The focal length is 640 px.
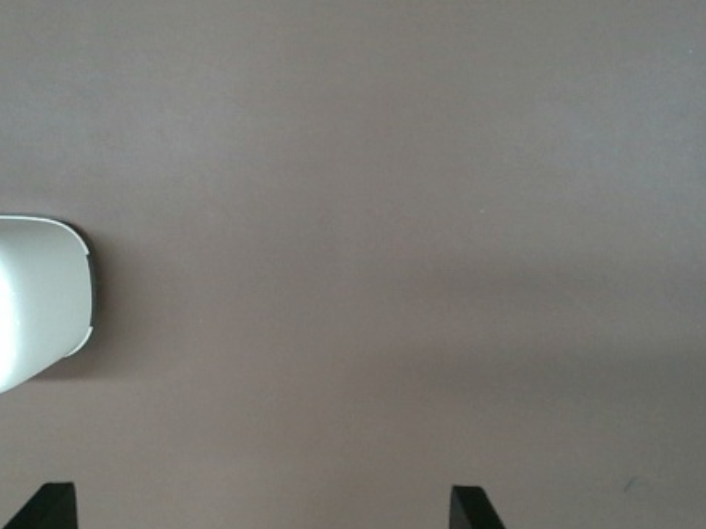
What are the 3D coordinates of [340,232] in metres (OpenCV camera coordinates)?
(-0.013, -0.030, 0.600)

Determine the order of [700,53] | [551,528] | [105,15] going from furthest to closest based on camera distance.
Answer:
[551,528]
[700,53]
[105,15]

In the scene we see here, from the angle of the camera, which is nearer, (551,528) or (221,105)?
(221,105)

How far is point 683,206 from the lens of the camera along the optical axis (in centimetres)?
61.8

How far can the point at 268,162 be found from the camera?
58.8cm

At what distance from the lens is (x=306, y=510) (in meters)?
0.63

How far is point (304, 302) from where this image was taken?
1.987 feet

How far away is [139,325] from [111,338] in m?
0.03

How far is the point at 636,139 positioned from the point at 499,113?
13.0 centimetres

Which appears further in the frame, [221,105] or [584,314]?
[584,314]

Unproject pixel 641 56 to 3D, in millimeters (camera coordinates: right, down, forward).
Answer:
(260, -188, 599)

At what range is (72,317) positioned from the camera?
53.4cm

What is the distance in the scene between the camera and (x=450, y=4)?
0.58 metres

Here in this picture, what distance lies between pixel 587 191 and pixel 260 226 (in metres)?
0.31

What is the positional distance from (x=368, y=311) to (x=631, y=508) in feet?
1.10

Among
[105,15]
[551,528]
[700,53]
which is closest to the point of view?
[105,15]

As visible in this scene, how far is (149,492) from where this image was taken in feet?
2.03

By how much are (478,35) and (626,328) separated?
0.31m

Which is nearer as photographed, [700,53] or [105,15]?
[105,15]

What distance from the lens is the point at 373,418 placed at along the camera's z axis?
0.62 metres

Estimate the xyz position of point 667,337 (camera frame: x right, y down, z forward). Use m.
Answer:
(0.302, 0.071, 0.632)

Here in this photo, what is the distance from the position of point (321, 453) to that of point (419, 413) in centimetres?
10.5

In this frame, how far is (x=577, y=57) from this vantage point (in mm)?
595
